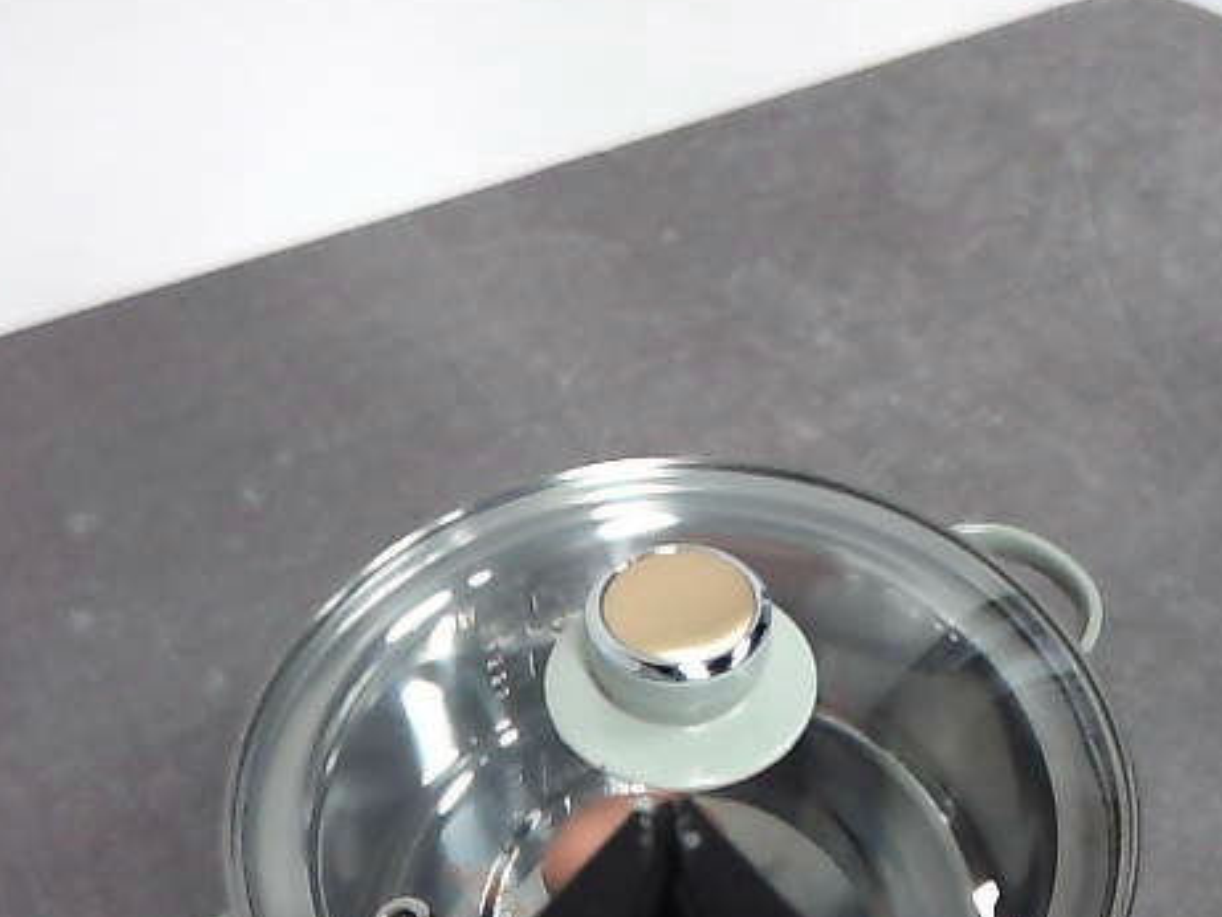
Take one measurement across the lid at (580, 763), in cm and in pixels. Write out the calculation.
Real size ≈ 24.3 cm
Edge pixels: (239, 765), (1124, 762)
Size in pixels = √((1124 − 239)² + (765 − 762)²) = 885 px
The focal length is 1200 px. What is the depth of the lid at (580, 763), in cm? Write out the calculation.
Depth = focal length × real size ÷ size in pixels = 1200 × 24.3 ÷ 885 = 32.9 cm
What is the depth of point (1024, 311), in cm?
70.8
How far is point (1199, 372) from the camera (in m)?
0.664
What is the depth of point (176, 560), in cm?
58.3
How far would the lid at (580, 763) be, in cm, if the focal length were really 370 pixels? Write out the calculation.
Depth = focal length × real size ÷ size in pixels = 370 × 24.3 ÷ 885 = 10.2 cm
